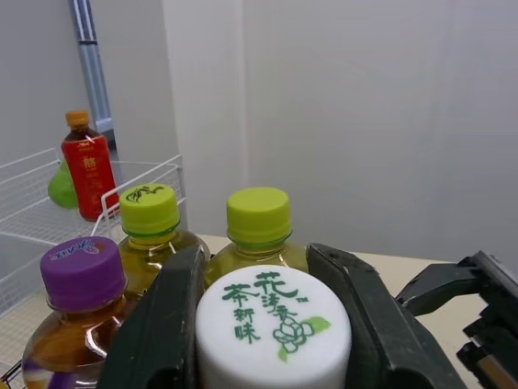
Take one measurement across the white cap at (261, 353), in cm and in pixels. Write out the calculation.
True span ~ 2.8 cm
Opposite edges: (197, 353), (349, 353)
Span in pixels = 349 - 197 = 152 px
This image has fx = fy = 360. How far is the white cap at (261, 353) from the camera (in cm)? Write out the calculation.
Distance = focal length * true span / span in pixels = 360 * 2.8 / 152 = 6.6 cm
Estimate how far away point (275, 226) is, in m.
0.151
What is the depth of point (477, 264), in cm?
20.4
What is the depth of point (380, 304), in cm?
6.7
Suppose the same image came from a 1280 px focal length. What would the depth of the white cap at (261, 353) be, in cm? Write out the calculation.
Distance = focal length * true span / span in pixels = 1280 * 2.8 / 152 = 23.6 cm
